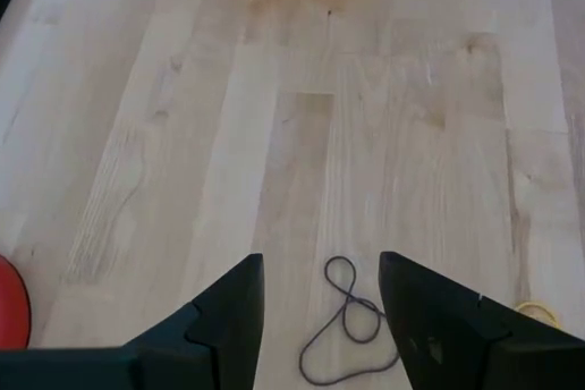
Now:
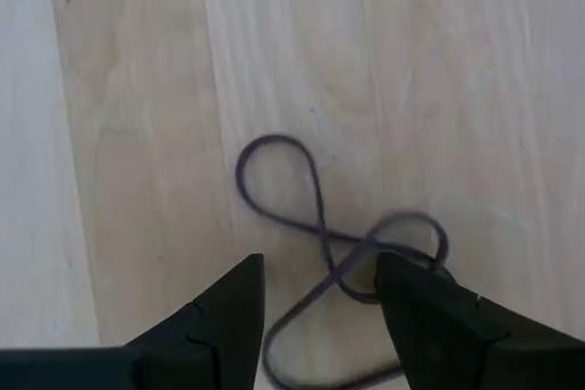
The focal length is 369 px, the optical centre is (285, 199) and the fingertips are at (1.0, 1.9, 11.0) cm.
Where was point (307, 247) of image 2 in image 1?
[338, 300]
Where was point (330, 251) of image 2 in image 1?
[348, 305]
